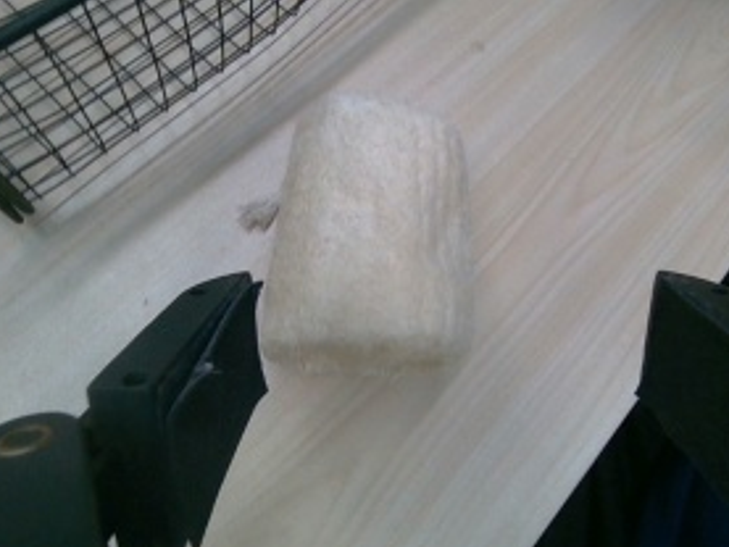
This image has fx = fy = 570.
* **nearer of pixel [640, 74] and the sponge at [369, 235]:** the sponge at [369, 235]
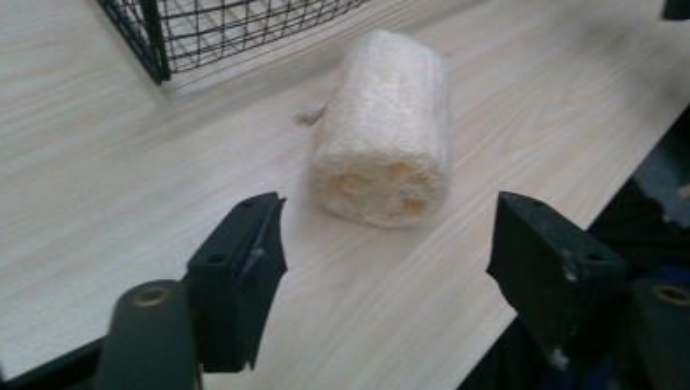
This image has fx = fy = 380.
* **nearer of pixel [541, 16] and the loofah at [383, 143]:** the loofah at [383, 143]
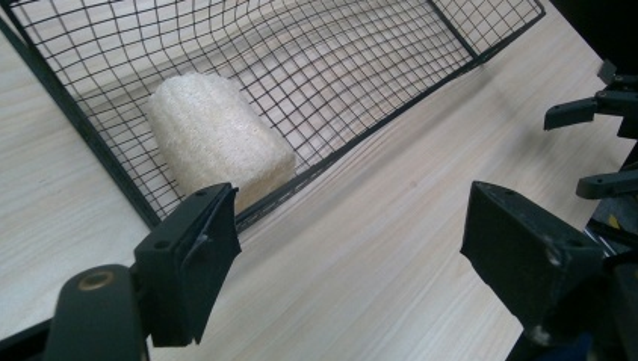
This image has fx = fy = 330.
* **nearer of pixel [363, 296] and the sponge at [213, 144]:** the sponge at [213, 144]
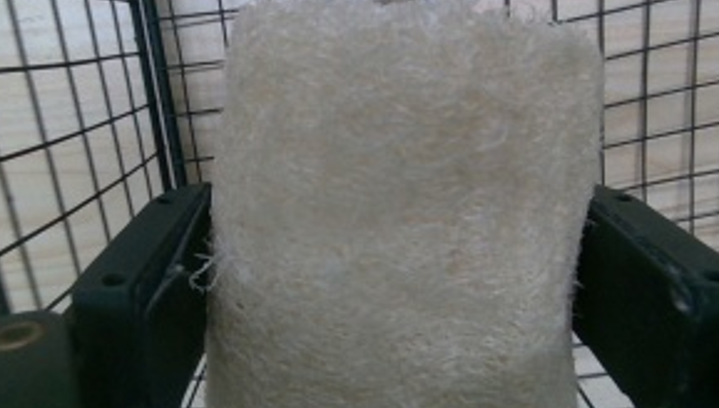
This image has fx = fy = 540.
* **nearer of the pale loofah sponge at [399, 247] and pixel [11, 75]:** the pale loofah sponge at [399, 247]
